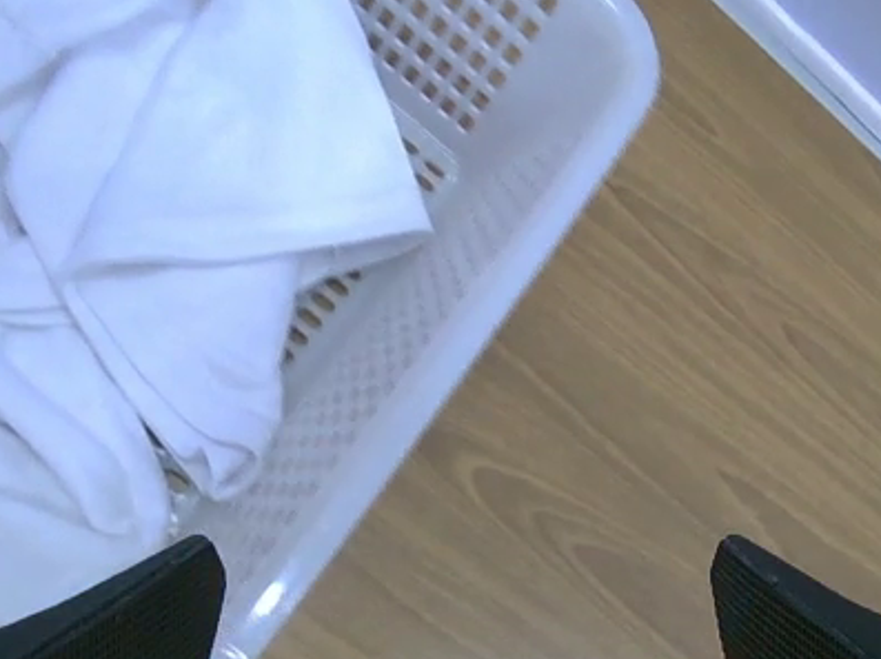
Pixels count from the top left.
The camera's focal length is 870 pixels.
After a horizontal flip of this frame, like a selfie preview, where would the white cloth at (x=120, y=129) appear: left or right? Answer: Right.
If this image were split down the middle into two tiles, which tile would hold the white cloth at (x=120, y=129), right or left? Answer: Left.
